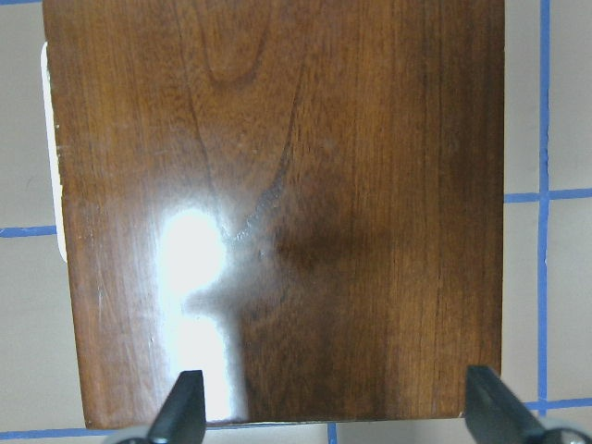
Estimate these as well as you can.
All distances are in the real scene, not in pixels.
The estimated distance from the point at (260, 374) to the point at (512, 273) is 33.7 cm.
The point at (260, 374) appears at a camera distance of 26.3 cm.
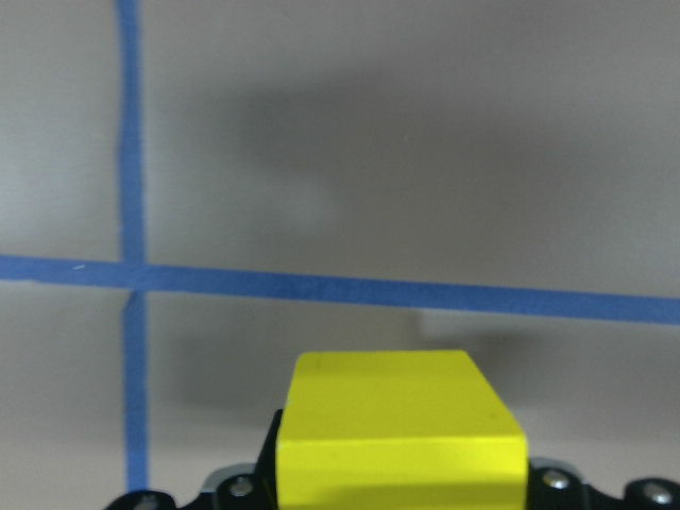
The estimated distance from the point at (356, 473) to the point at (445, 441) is 2.0 cm.
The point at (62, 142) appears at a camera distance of 17.9 cm.
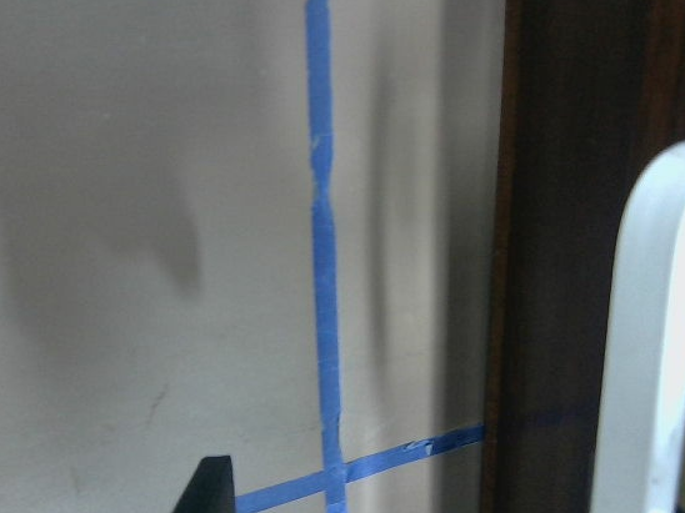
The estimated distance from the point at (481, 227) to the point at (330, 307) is 8.2 cm.
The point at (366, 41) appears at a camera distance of 22.8 cm.
